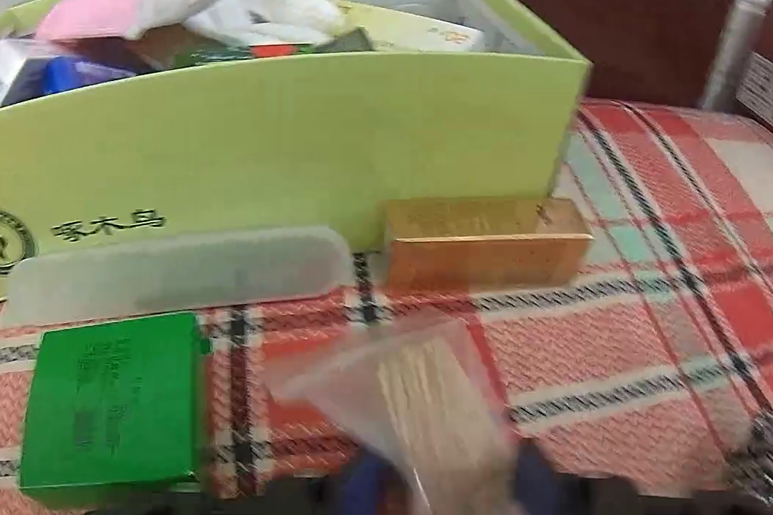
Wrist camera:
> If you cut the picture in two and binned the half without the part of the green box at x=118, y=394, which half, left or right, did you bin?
right
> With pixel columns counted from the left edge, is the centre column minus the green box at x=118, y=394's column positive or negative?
positive
